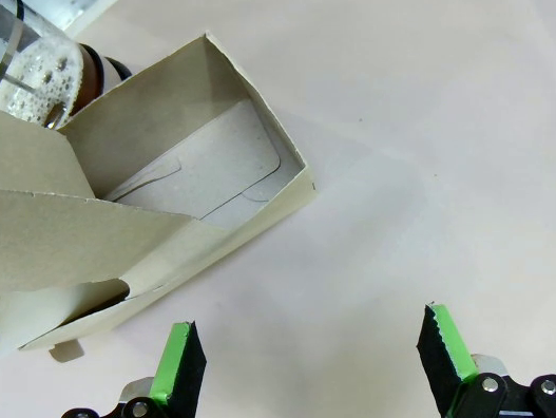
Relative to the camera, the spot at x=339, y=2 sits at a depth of 25.4 centimetres.
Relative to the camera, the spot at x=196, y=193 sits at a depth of 25.5 centimetres.
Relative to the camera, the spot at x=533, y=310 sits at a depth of 20.7 centimetres.
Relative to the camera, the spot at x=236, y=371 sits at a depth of 23.8 centimetres.
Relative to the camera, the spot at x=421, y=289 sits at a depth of 22.3 centimetres.
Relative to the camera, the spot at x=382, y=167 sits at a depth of 23.6 centimetres.
